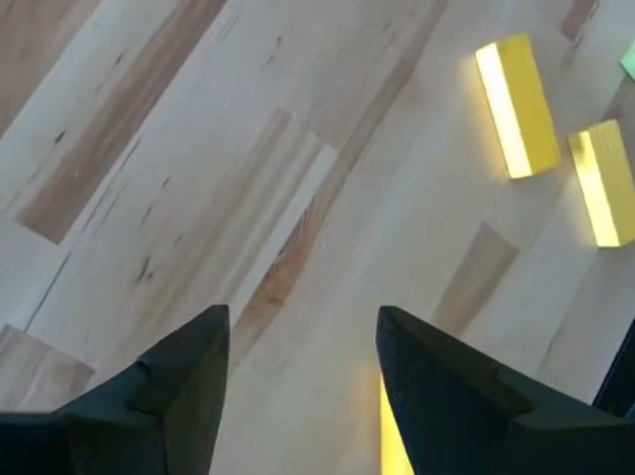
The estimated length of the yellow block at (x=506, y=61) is 7.5cm.
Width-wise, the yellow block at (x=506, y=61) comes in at 2.8cm.
